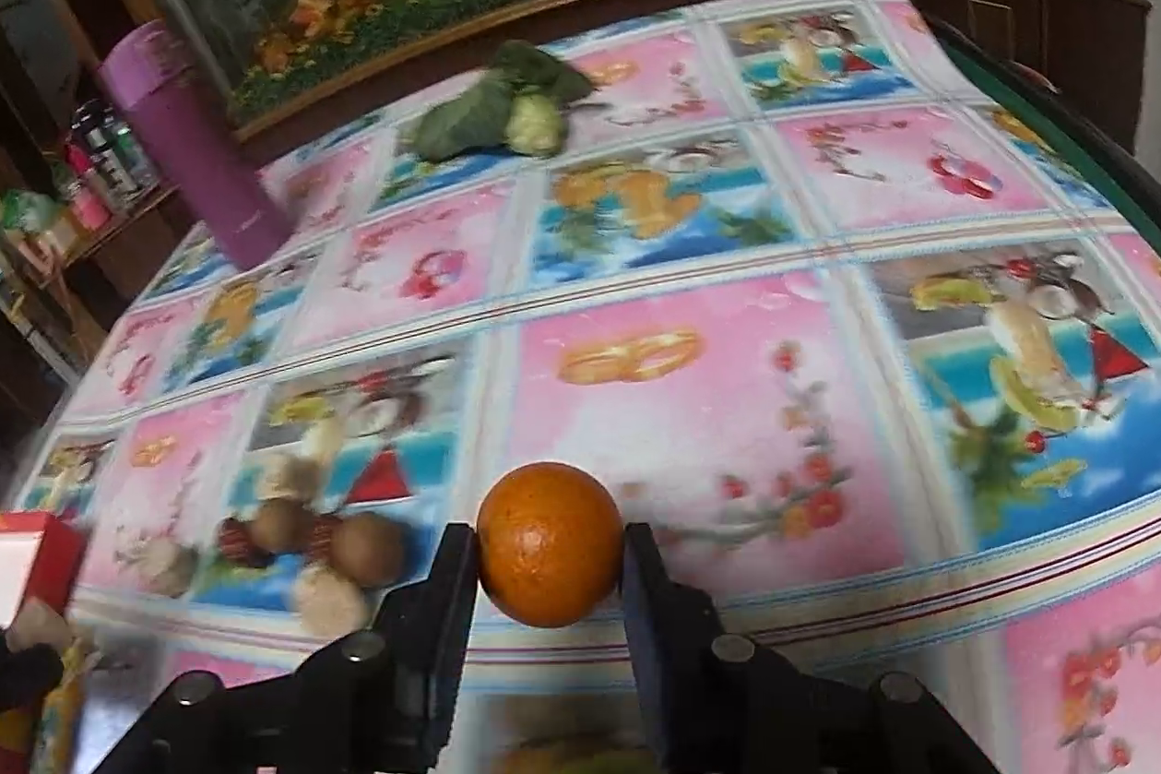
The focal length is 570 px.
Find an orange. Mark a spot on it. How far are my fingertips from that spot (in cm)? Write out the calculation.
Where the fingertips would meet: pixel (547, 556), depth ≈ 12.9 cm
Orange: pixel (547, 522), depth ≈ 10.7 cm
Forward = object depth - fingertip depth = 10.7 - 12.9 = -2.2 cm
Right of the fingertips ≈ 0.0 cm
Down from the fingertips ≈ -1.3 cm
Distance = sqrt(forward^2 + right^2 + down^2) = sqrt((-2.2)^2 + 0.0^2 + (-1.3)^2) = 2.6 cm
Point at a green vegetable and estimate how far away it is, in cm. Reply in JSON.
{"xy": [537, 126], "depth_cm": 33.2}
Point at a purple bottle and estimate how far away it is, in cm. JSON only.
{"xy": [152, 80], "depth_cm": 28.3}
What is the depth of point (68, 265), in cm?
132.3
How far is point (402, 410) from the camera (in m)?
0.231
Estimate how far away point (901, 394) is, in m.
0.158
